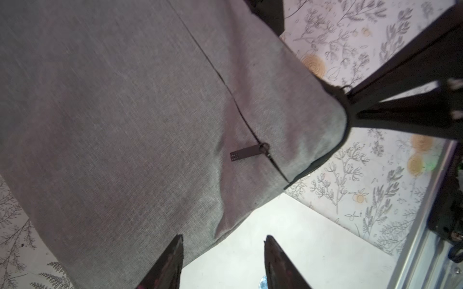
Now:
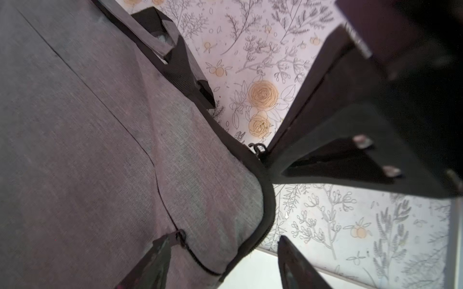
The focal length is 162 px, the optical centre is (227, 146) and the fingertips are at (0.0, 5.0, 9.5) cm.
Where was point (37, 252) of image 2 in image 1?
[114, 148]
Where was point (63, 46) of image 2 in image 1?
out of view
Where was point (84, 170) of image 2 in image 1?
[162, 85]
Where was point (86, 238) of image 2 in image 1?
[163, 144]
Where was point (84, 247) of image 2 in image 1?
[159, 152]
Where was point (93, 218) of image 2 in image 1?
[169, 129]
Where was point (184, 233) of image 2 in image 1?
[268, 146]
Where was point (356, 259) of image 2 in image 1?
[351, 217]
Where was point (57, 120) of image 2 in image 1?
[137, 30]
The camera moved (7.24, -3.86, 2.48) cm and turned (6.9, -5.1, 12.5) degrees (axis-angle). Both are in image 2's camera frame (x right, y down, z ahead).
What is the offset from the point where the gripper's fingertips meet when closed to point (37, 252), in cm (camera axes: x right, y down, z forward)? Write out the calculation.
Same point in image 1: (114, 148)
Lens distortion: small
Corrected for the turn = (114, 148) rotated by (-6.9, 5.1, -12.5) degrees = (137, 189)
Parallax in x = 137 - 37 = 100 px
Pixels from centre = 137 - 227 = -90 px
Depth = (focal length · move right - pixels from centre · move ahead) / parallax = (162 · 7.24 - (-90) · 2.48) / 100 = (1172.88 - (-223.2)) / 100 = 1396.08 / 100 = 14.0 cm
Right of the camera ≈ -16.5 cm
Down from the camera ≈ 8.6 cm
From the fingertips = (right, down, depth) - fingertips = (-16.5, 8.6, 14.0) - (0.0, 5.0, 9.5) = (-16.5, 3.6, 4.5) cm
Between the fingers? no
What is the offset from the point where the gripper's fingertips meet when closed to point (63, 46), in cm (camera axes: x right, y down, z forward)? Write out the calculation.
Same point in image 1: out of view, so can't triangulate
Depth by eye ≈ 14.4 cm
Right of the camera ≈ -14.7 cm
Down from the camera ≈ -8.4 cm
From the fingertips = (right, down, depth) - fingertips = (-14.7, -8.4, 14.4) - (0.0, 5.0, 9.5) = (-14.7, -13.4, 4.9) cm
Between the fingers? no
